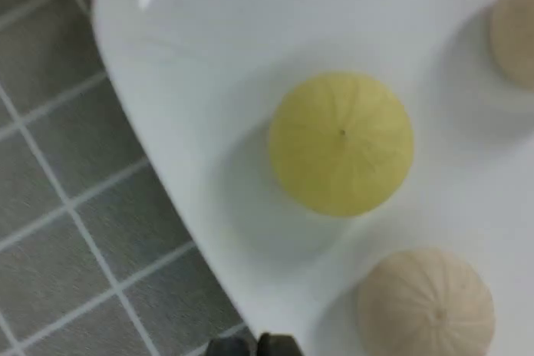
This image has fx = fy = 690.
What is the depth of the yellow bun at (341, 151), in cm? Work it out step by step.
Real span ≈ 5.5 cm
Edge pixels: (341, 71), (341, 216)
Span in pixels = 216 − 71 = 145 px
Distance = focal length × real span ÷ span in pixels = 690 × 5.5 ÷ 145 = 26.2 cm
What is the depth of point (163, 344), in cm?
29.7
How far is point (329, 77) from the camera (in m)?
0.263
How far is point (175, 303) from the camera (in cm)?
29.8
